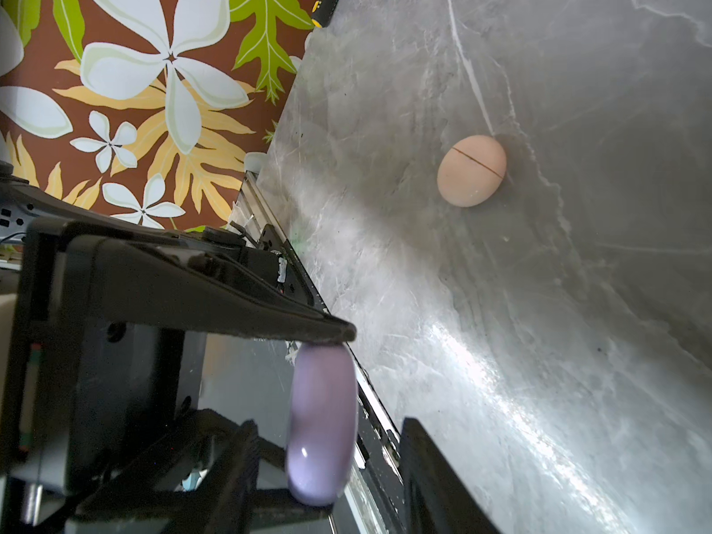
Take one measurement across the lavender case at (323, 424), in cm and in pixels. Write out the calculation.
Physical size ≈ 2.0 cm
Opposite edges: (289, 421), (357, 427)
Size in pixels = √((357 - 289)² + (427 - 421)²) = 68 px
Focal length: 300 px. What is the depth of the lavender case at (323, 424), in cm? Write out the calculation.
Distance from the camera = focal length · physical size / size in pixels = 300 · 2.0 / 68 = 8.8 cm
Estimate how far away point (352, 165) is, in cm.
36.7
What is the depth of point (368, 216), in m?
0.331
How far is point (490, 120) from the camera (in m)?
0.235
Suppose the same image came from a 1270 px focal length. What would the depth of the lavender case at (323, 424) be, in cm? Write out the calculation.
Distance from the camera = focal length · physical size / size in pixels = 1270 · 2.0 / 68 = 37.4 cm
